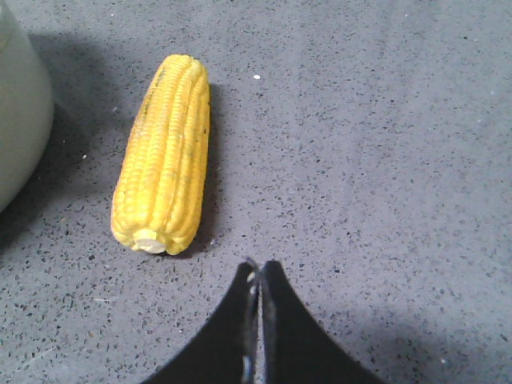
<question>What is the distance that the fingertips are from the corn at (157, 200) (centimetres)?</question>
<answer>Approx. 11.1 cm.</answer>
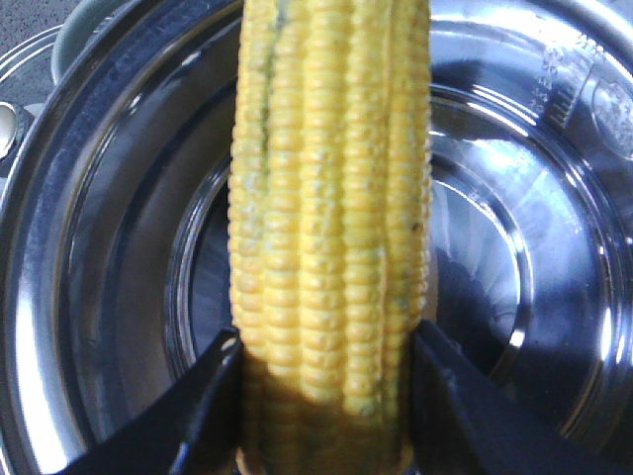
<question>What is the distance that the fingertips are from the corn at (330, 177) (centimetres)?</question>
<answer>Approx. 4.8 cm.</answer>
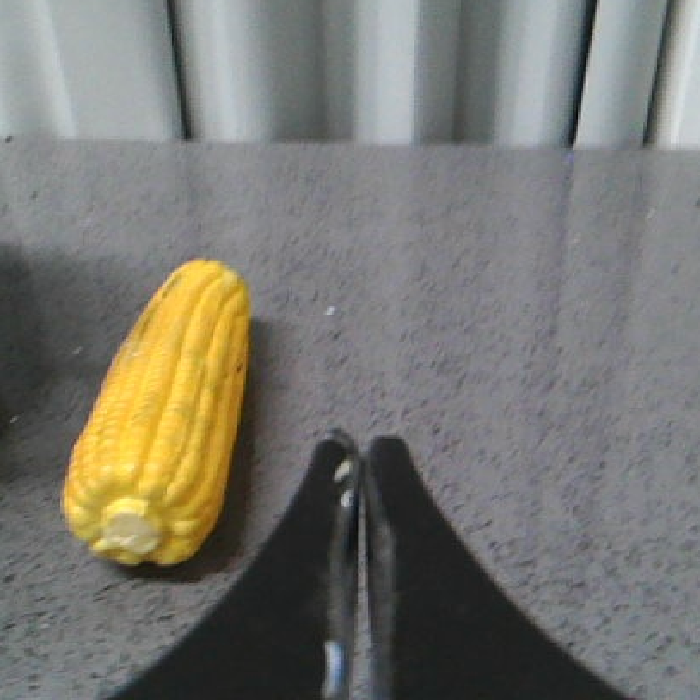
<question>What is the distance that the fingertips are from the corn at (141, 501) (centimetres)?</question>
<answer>Approx. 15.8 cm.</answer>
